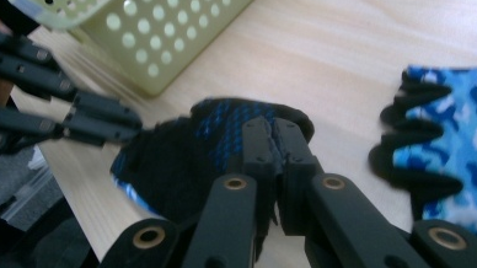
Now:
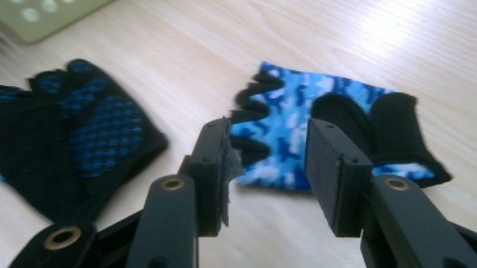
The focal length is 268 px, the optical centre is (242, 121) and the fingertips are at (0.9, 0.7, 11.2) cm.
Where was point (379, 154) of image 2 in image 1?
out of view
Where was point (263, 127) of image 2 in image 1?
[440, 151]
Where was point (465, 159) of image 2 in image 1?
out of view
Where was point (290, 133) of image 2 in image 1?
out of view
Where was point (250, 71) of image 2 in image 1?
[389, 81]
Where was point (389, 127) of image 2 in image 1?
out of view
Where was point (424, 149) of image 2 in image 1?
out of view
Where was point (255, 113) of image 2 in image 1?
[419, 134]
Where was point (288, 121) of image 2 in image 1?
[473, 138]
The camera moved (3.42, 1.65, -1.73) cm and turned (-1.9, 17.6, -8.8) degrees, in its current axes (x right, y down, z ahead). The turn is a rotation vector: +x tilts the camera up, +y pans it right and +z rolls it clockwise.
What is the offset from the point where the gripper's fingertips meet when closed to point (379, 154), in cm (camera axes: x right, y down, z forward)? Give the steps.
Match in image 1: out of view, so can't triangulate
Depth: about 15.0 cm
Right of the camera = (x - centre x) * depth / focal length = (379 - 242) * 15.0 / 268 = 7.7 cm
Down from the camera = (y - centre y) * depth / focal length = (154 - 121) * 15.0 / 268 = 1.8 cm
Offset = (right, down, depth) - fingertips = (7.7, 1.8, 15.0) - (0.9, 0.7, 11.2) = (6.8, 1.1, 3.8) cm
Would closing now pinch that exact spot? no
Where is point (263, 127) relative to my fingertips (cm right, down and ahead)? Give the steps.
Match in image 1: (440, 151)
Lens distortion: small
With the camera's turn undone = (440, 151) rotated by (1.9, -17.6, 8.8) degrees = (328, 158)
Parallax in x = 328 - 263 = 65 px
Pixels from centre = 328 - 242 = 86 px
Depth = (focal length * move right - pixels from centre * move ahead) / parallax = (268 * 3.42 - 86 * (-1.73)) / 65 = (916.56 - (-148.78)) / 65 = 1065.34 / 65 = 16.4 cm
Right of the camera = (x - centre x) * depth / focal length = (263 - 242) * 16.4 / 268 = 1.3 cm
Down from the camera = (y - centre y) * depth / focal length = (127 - 121) * 16.4 / 268 = 0.4 cm
Offset = (right, down, depth) - fingertips = (1.3, 0.4, 16.4) - (0.9, 0.7, 11.2) = (0.4, -0.3, 5.2) cm
Would closing now pinch that exact spot? no
